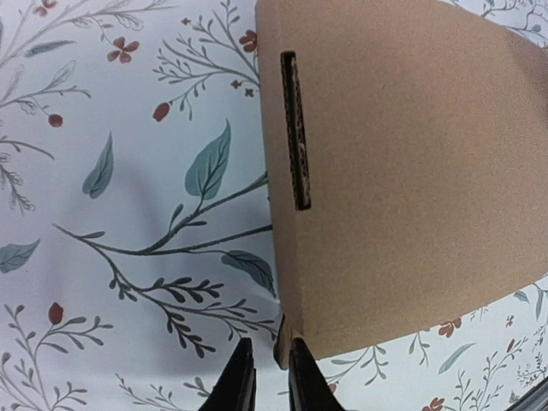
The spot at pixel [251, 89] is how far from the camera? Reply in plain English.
The camera is 11.4 cm from the spot at pixel [251, 89].

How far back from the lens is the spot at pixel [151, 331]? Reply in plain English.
Roughly 10.7 cm from the viewpoint.

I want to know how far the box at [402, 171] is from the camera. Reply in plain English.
It's roughly 8.9 cm from the lens.

